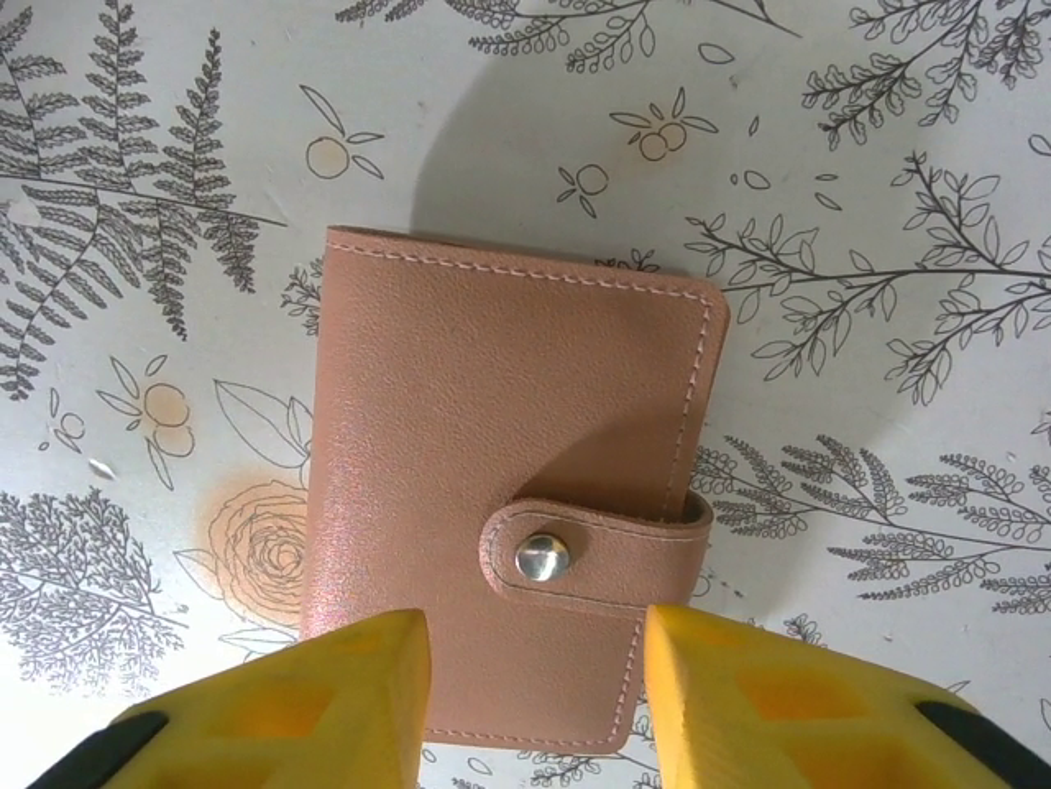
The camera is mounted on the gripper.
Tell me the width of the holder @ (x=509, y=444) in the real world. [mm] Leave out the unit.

78

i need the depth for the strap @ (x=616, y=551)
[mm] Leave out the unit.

117

